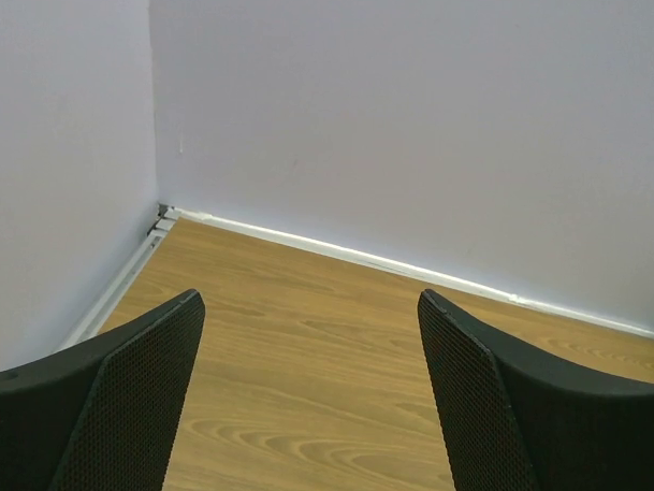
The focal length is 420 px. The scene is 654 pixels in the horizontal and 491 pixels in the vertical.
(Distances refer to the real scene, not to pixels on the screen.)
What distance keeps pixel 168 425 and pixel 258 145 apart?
0.536 m

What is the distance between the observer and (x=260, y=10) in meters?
0.503

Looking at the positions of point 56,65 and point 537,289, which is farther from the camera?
point 537,289

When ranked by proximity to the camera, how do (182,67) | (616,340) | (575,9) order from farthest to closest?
(616,340) → (182,67) → (575,9)

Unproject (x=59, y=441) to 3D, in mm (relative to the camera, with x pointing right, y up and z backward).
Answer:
(-46, -34, -71)

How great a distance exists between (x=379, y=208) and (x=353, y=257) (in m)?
0.093

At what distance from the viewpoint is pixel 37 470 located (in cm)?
6.7

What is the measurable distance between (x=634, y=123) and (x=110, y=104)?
0.636m

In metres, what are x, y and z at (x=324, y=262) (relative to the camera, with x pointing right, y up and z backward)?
(-0.004, -0.027, -0.662)

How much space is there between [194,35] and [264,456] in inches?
19.79

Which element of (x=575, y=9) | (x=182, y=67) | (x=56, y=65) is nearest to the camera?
(x=56, y=65)

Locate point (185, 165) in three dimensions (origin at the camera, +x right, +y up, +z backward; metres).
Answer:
(-0.221, 0.124, -0.652)

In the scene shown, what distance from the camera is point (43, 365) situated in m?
0.082

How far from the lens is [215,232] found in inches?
25.96

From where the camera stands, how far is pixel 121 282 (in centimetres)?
55.5

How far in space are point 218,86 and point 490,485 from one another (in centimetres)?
57.9

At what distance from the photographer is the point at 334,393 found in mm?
490

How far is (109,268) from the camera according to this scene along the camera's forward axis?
0.565m

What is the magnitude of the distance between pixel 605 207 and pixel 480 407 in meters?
0.627

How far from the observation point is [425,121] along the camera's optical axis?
558 millimetres

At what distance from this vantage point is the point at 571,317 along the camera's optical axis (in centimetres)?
69.6

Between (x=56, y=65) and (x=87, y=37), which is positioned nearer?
(x=56, y=65)
